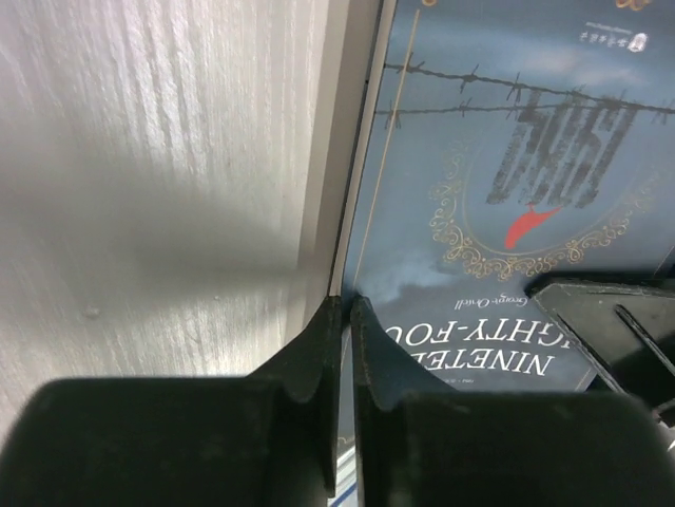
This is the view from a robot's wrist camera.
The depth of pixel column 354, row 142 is 125 millimetres.
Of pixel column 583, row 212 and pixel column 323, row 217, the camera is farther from pixel column 583, row 212.
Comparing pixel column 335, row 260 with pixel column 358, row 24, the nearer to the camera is pixel column 358, row 24.
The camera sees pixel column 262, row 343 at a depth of 147 millimetres.
